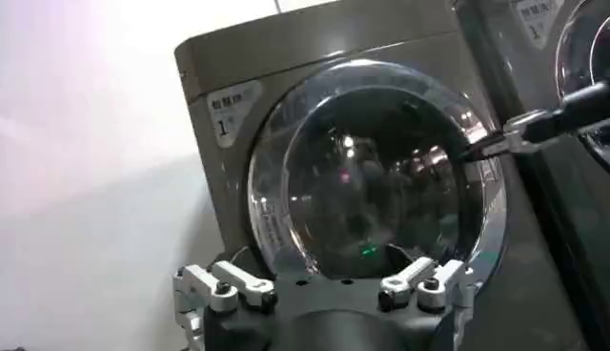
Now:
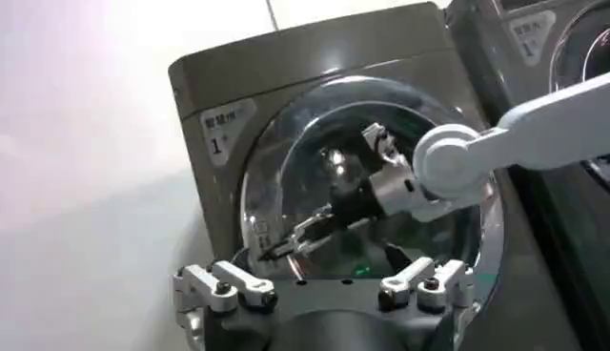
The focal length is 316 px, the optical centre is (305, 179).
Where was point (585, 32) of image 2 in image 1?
[592, 17]
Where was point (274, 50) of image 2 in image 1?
[279, 32]
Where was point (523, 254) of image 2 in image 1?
[526, 238]
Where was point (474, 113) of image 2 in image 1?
[480, 99]
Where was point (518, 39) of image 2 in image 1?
[525, 21]
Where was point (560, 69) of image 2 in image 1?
[567, 52]
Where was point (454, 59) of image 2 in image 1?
[460, 43]
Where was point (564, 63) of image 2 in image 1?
[571, 46]
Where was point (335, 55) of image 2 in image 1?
[339, 38]
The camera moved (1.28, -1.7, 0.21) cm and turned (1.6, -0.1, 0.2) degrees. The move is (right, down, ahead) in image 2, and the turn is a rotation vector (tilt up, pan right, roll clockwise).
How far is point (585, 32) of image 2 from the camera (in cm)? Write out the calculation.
Match in image 1: (592, 17)
Lens distortion: small
Corrected for the turn = (592, 17) rotated by (-1.6, 0.1, -0.2) degrees = (588, 27)
Disparity in y = 27 - 32 = -5 px, too small to triangulate
Depth by eye ~ 80.6 cm
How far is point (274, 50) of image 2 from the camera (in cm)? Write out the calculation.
Match in image 1: (279, 32)
Lens distortion: small
Corrected for the turn = (279, 32) rotated by (-1.6, 0.1, -0.2) degrees = (279, 43)
Disparity in y = 43 - 50 = -7 px, too small to triangulate
Depth by eye ~ 69.2 cm
